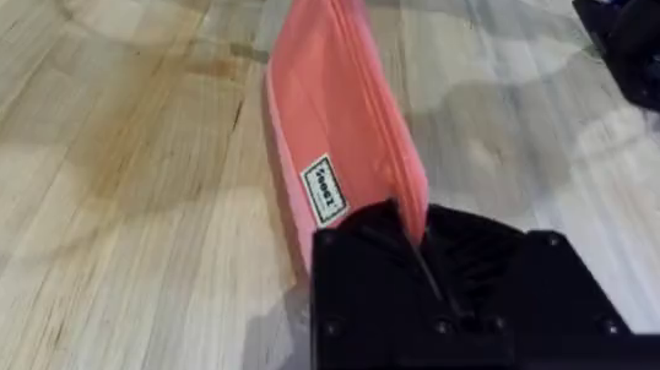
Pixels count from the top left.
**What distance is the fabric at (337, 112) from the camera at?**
Estimated at 23.1 centimeters.

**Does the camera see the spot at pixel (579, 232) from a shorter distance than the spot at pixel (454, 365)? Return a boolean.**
False

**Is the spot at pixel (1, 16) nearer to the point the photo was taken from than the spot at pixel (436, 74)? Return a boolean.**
True

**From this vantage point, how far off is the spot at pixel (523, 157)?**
Close to 37.5 centimeters.

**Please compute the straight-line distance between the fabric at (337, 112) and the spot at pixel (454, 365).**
15.6 centimeters or so.

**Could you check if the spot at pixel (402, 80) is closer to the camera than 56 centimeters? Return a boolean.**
True

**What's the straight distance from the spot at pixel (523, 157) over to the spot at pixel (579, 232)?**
approx 7.1 centimeters

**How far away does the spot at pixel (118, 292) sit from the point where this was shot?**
Approximately 22.1 centimeters.

